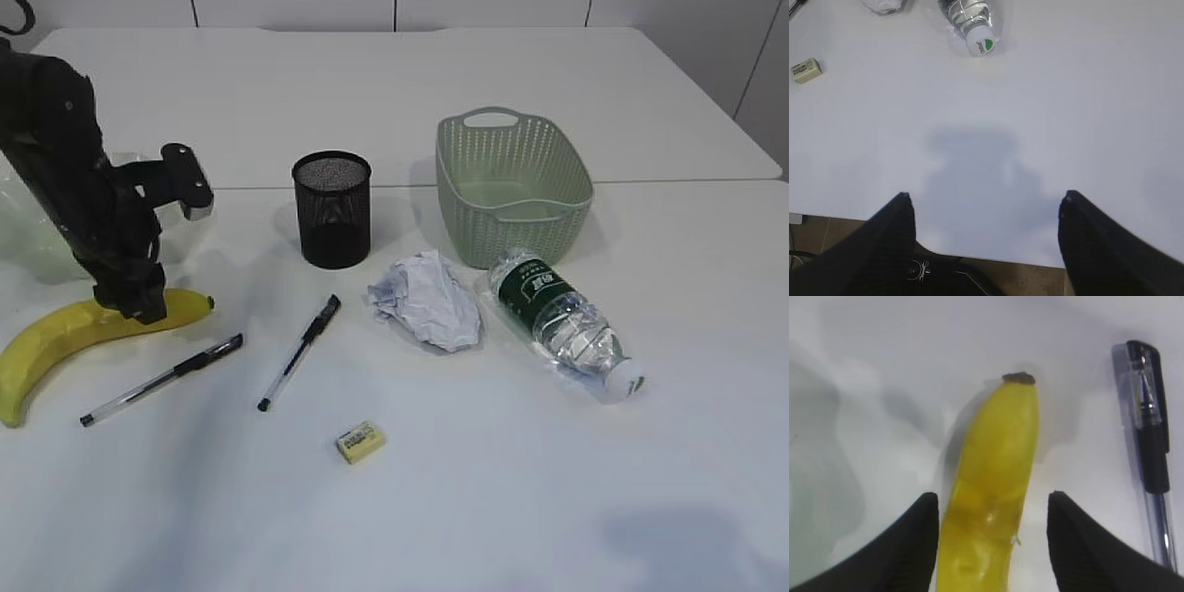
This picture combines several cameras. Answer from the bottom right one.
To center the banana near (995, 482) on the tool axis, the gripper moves 0 cm to the right and 1 cm up.
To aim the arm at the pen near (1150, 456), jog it 7 cm to the right and 1 cm up.
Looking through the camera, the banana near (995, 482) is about 13 cm away.
